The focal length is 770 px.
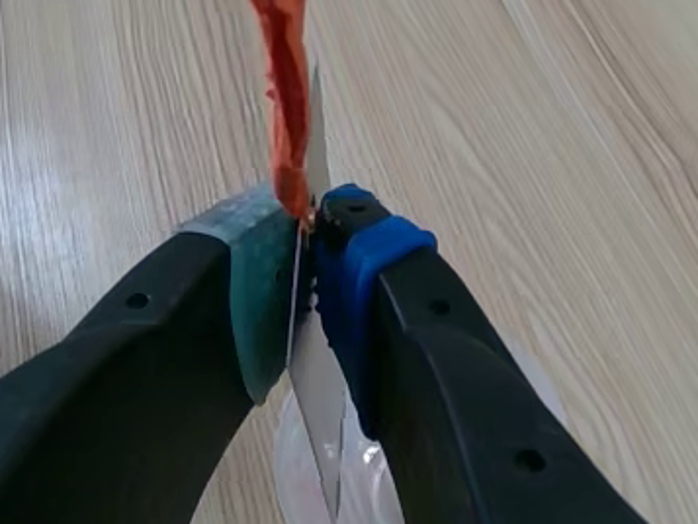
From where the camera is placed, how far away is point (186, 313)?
0.299ft

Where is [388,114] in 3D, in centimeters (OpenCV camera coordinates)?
(2.2, -8.1, 41.7)

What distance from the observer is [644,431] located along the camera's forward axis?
1.085 feet

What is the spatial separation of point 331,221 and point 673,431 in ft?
0.892

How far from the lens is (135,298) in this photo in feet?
0.299

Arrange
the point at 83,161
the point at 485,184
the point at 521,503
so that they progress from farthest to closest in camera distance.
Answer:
the point at 83,161
the point at 485,184
the point at 521,503

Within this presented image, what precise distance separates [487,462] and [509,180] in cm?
33.5

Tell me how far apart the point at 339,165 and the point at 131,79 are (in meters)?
0.142

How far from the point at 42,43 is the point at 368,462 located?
12.89 inches

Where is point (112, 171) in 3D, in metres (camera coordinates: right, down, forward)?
(-0.130, -0.051, 0.425)

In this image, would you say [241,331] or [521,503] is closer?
[521,503]

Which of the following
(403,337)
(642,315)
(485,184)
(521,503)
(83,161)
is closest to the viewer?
(521,503)

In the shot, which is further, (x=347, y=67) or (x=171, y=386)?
(x=347, y=67)

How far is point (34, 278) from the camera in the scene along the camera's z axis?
0.403m

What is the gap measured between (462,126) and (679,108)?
0.379ft

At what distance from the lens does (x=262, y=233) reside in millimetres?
108

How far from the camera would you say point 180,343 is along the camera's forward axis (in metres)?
0.090

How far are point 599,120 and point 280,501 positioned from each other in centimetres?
24.7

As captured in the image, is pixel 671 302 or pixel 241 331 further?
pixel 671 302

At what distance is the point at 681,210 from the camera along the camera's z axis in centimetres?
37.0

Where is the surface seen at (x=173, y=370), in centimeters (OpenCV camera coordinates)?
(-2.0, 1.2, 9.0)

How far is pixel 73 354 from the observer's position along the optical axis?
0.260 feet

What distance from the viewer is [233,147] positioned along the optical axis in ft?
1.379
